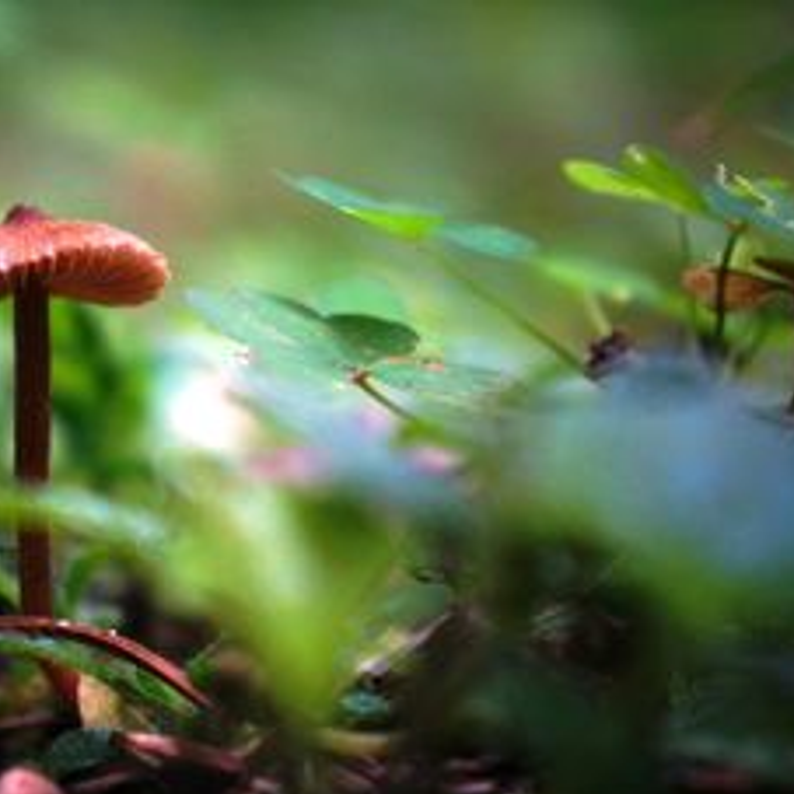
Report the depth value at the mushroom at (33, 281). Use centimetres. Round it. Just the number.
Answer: 22
